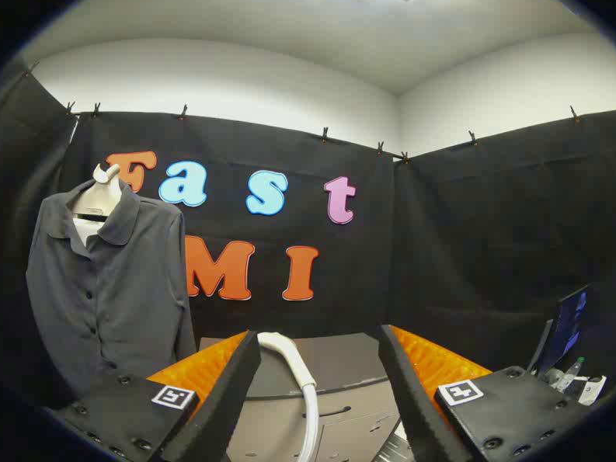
[request] I'd like the distance from the camera to pixel (314, 270). [feet] Digits only.
[reply] 4.4
[request] What is the depth value of the grey buttoned shirt seen at (107, 290) (feet)? Digits only.
[reply] 1.4
[request] Compute the depth of pixel (188, 165) in camera coordinates. [feet] Digits only.
[reply] 3.8
